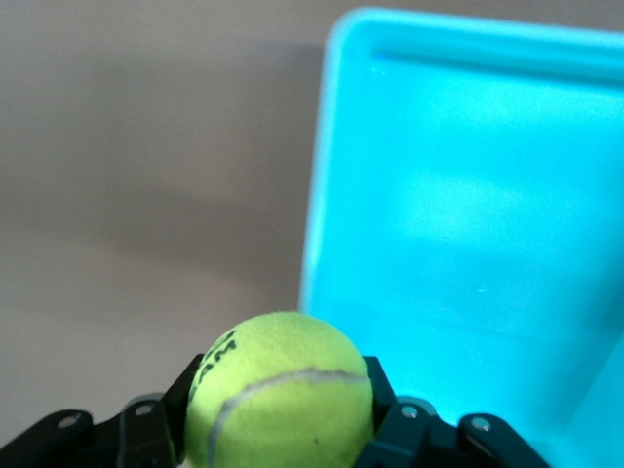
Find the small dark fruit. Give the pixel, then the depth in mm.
This photo doesn't show any small dark fruit.
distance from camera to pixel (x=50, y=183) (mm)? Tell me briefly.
Somewhere near 301 millimeters.
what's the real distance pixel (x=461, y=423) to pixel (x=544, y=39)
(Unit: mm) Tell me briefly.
Roughly 192 millimeters in a straight line.
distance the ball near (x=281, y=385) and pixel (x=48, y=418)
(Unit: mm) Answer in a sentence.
I'd say 67 millimeters.
